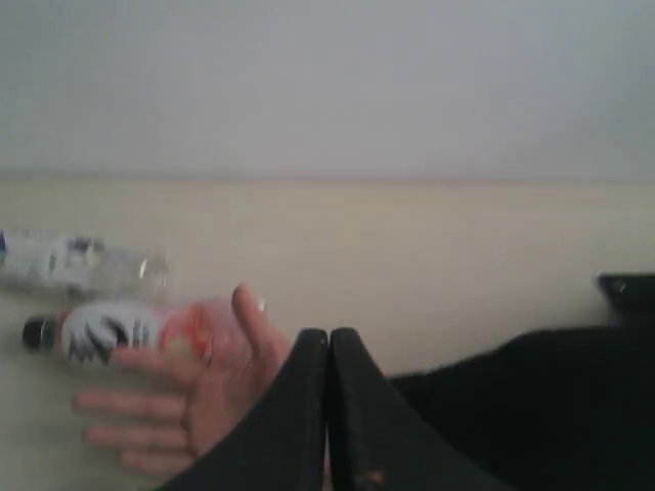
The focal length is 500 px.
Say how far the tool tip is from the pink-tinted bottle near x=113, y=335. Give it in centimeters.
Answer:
~35.4 cm.
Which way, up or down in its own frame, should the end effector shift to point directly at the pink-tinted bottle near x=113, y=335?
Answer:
Down.
